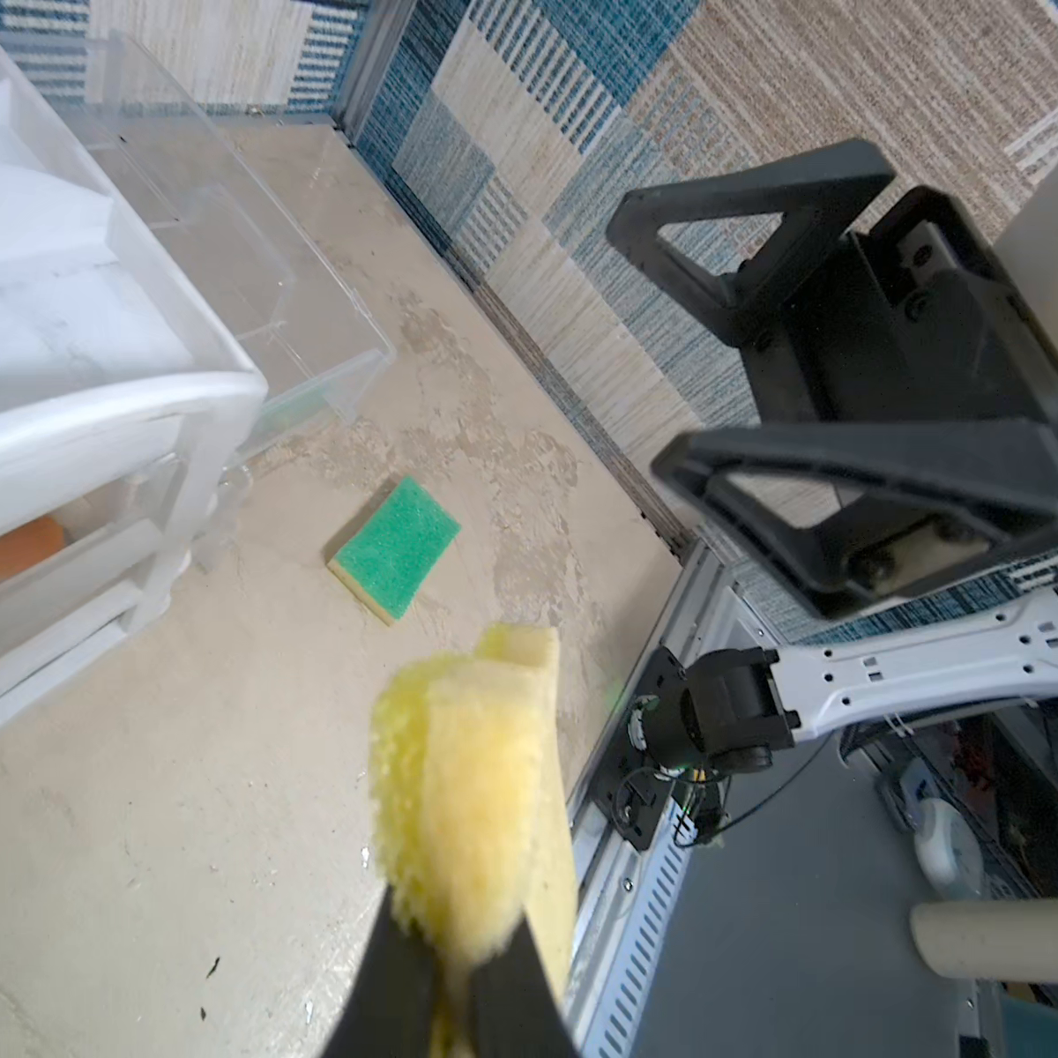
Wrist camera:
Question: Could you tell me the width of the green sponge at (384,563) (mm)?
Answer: 64 mm

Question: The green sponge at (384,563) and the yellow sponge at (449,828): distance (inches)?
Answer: 16.4 in

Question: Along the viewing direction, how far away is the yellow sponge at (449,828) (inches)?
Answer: 2.8 in

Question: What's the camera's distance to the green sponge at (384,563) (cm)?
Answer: 48.2 cm

